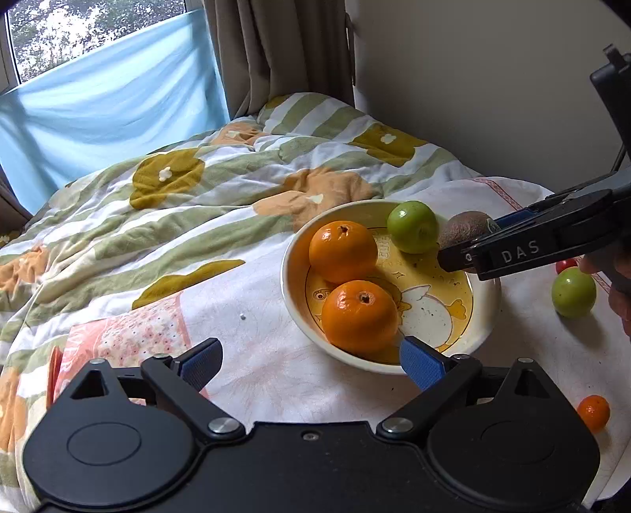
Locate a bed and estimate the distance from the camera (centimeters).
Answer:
[221, 197], 70.6 centimeters

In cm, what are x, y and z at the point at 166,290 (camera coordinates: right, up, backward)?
(-28.7, -3.3, -53.7)

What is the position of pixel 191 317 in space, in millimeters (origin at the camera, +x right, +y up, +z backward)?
(-116, -43, -270)

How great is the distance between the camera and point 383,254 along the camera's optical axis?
29.7 cm

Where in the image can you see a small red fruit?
[566,265]

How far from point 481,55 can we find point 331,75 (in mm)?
757

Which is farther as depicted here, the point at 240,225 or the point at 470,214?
the point at 240,225

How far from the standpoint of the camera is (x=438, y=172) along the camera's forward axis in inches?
26.20

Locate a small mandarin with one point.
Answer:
[594, 412]

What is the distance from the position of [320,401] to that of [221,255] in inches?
17.34

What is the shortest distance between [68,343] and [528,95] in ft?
3.77

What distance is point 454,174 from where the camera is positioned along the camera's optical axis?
0.65 meters

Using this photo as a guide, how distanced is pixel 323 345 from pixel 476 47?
1008mm

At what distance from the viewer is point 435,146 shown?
2.403 feet

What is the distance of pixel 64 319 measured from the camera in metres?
0.52

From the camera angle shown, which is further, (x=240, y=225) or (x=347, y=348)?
(x=240, y=225)

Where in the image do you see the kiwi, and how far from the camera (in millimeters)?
(465, 231), 190 millimeters

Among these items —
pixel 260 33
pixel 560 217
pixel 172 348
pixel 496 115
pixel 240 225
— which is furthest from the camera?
pixel 260 33

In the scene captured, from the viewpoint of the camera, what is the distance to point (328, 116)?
3.097ft

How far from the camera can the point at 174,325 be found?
0.27 m

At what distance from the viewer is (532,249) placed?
107 millimetres
